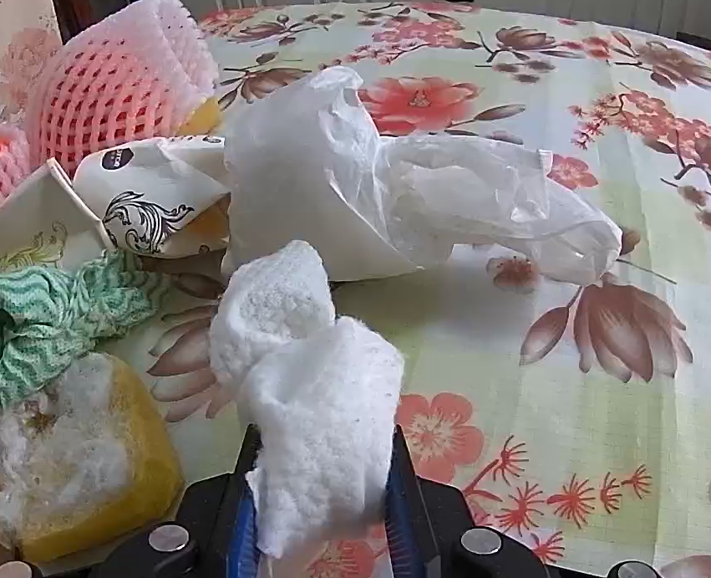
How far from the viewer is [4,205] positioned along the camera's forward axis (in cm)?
16.9

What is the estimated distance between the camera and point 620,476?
0.14 metres

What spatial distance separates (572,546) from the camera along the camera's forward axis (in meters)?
0.12

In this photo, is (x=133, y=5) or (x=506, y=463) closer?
(x=506, y=463)

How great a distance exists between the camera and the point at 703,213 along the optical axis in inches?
8.19

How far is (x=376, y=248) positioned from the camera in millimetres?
167

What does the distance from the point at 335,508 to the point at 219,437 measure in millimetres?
79

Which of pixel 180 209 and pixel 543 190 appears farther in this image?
pixel 180 209

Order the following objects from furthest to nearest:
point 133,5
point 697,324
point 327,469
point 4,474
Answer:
point 133,5
point 697,324
point 4,474
point 327,469

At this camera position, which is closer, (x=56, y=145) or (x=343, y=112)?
(x=343, y=112)

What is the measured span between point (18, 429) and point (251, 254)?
0.10m

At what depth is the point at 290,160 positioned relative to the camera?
0.16 meters

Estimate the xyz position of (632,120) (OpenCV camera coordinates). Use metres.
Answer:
(0.166, -0.101, 0.264)

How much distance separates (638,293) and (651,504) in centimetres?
8.4

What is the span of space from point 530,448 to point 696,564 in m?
0.07

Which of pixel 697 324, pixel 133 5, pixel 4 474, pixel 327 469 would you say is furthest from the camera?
pixel 133 5

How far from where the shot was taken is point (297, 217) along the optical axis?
6.48 inches

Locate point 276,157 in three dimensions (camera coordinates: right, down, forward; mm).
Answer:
(-25, -42, 159)

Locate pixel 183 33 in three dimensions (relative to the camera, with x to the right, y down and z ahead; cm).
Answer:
(-7.5, -11.6, 20.3)

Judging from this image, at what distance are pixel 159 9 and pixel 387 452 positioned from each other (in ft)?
0.66

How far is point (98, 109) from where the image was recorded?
0.20 meters

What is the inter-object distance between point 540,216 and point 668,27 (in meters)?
1.61

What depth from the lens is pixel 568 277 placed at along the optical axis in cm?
16.8
